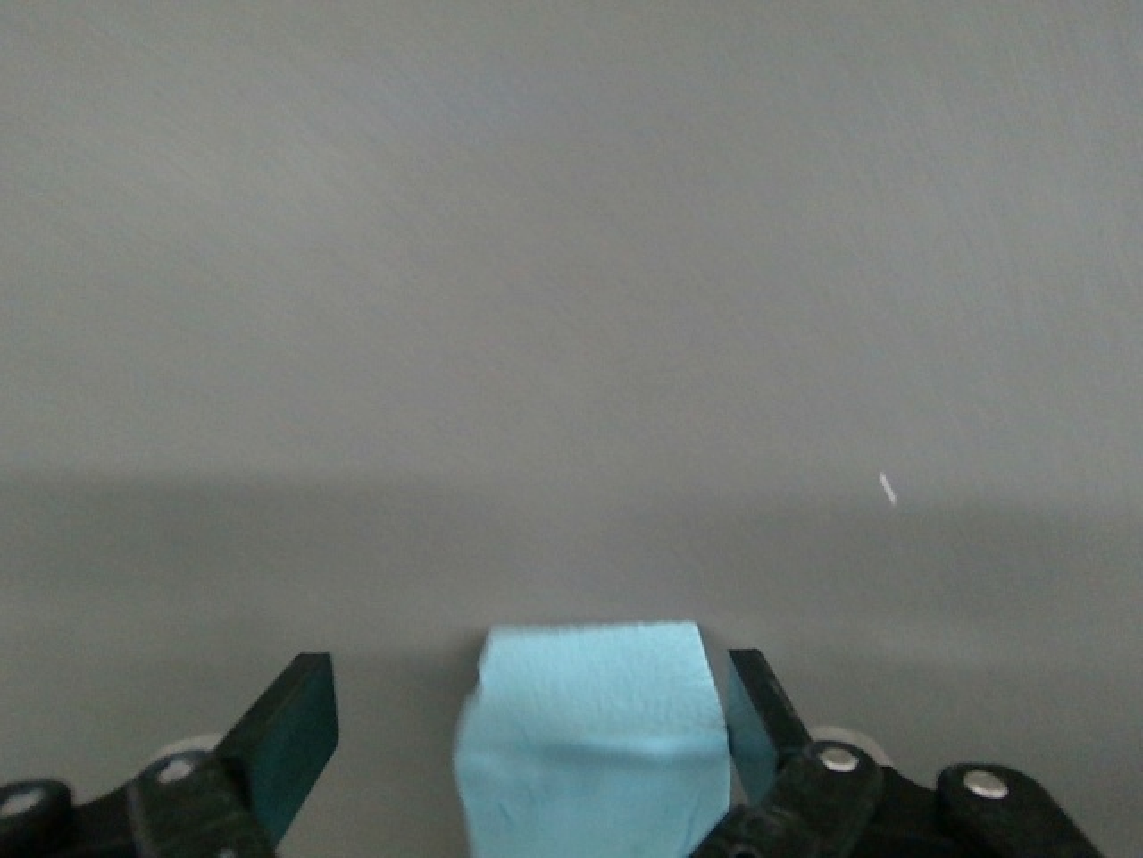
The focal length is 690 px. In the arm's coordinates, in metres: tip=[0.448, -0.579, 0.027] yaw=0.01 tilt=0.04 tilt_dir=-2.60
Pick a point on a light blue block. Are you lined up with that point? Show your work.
Light blue block: pixel (597, 744)
Spot straight below the gripper: (541, 661)
Gap right in the picture ≈ 0.015 m
Gap up in the picture ≈ -0.013 m
Picture right, in the arm's axes = (cos(yaw), sin(yaw)) = (cos(0.01), sin(0.01)) = (1.000, 0.010)
Picture up, in the arm's axes = (-sin(yaw), cos(yaw)) = (-0.010, 1.000)
Move = gap right × picture right + gap up × picture up = 0.015 × (1.000, 0.010) + (-0.013) × (-0.010, 1.000) = (0.015, -0.013) m
New position = tip + move = (0.448, -0.579) + (0.015, -0.013) = (0.463, -0.592) m
Distance to move = √(0.015² + (-0.013)²) = 0.01985 m
Lined up (within 0.02 m)? 0.01985 < 0.02, so yes
